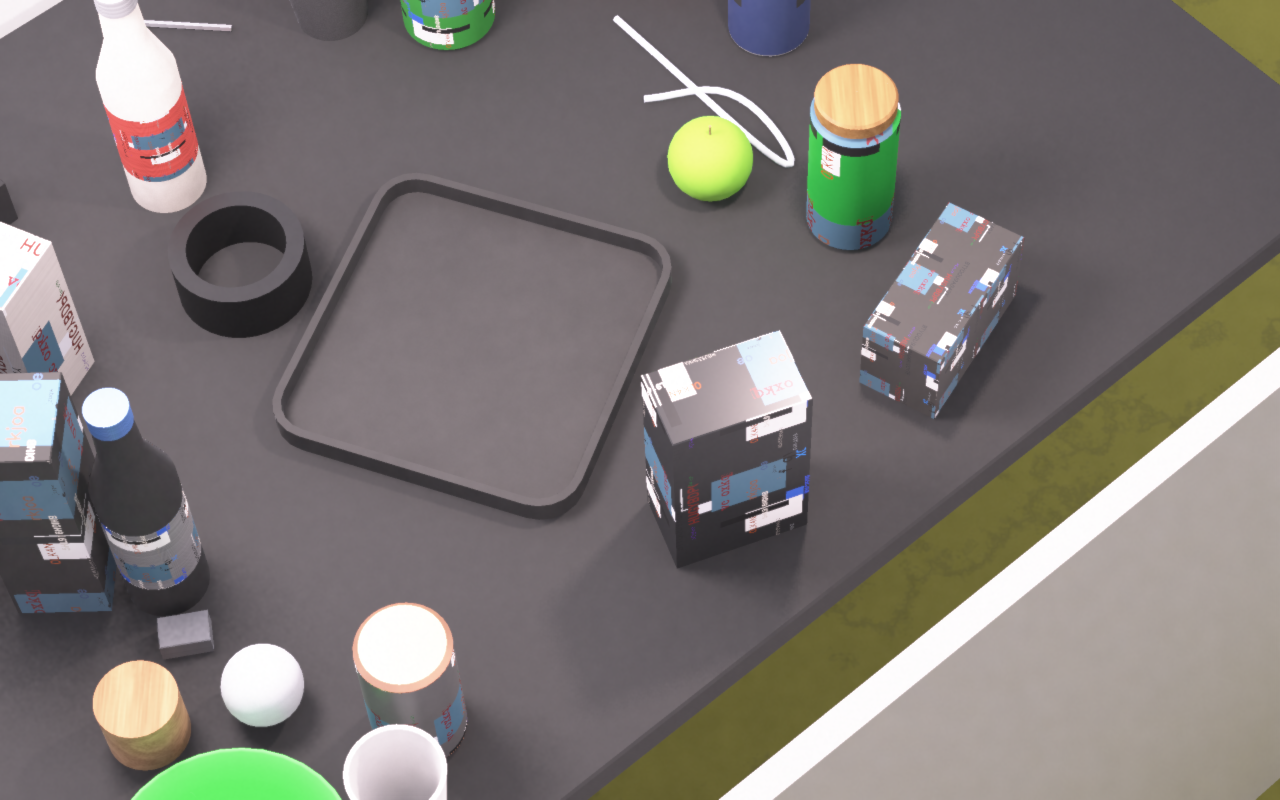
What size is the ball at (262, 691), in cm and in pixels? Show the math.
Physical span ~ 5.6 cm
Edges: (262, 644), (262, 726)
Span in the image = 726 - 644 = 82 px
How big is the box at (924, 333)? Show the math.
Physical span ~ 15.0 cm
Edges: (884, 394), (996, 224)
Span in the image = sqrt((996 - 884)**2 + (394 - 224)**2) = 204 px
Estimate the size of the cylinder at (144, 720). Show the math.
Physical span ~ 7.5 cm
Edges: (121, 665), (164, 765)
Span in the image = sqrt((164 - 121)**2 + (765 - 665)**2) = 109 px
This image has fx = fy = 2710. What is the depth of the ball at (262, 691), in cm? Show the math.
Distance = focal length * physical span / span in the image = 2710 * 5.6 / 82 = 185.1 cm
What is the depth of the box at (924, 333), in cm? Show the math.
Distance = focal length * physical span / span in the image = 2710 * 15.0 / 204 = 199.3 cm
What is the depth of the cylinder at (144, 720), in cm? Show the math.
Distance = focal length * physical span / span in the image = 2710 * 7.5 / 109 = 186.5 cm
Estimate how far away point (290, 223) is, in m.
2.051
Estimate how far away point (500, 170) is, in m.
2.132
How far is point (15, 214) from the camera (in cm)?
211.4
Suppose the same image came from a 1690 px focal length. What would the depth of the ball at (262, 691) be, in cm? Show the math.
Distance = focal length * physical span / span in the image = 1690 * 5.6 / 82 = 115.4 cm
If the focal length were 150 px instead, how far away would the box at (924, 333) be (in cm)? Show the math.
Distance = focal length * physical span / span in the image = 150 * 15.0 / 204 = 11.0 cm
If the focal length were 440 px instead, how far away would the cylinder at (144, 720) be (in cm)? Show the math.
Distance = focal length * physical span / span in the image = 440 * 7.5 / 109 = 30.3 cm
